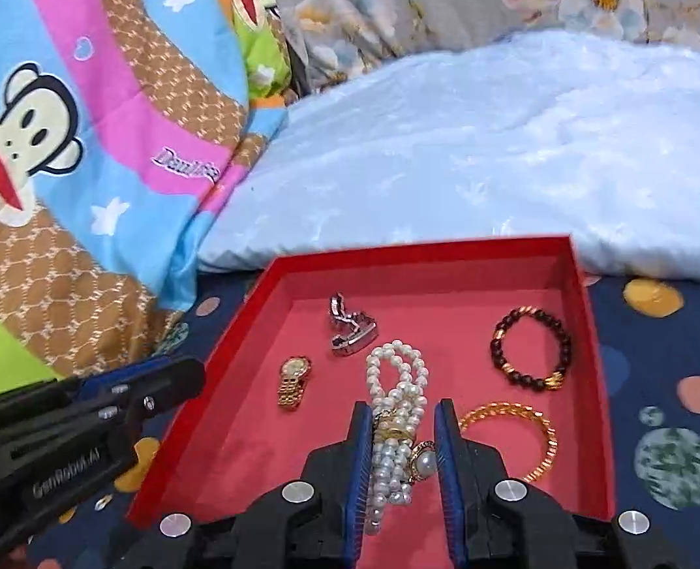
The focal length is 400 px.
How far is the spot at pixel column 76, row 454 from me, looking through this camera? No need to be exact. 84 millimeters.
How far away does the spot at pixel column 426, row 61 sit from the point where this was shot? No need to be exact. 870 millimeters.
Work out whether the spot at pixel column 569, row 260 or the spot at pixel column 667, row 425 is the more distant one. The spot at pixel column 569, row 260.
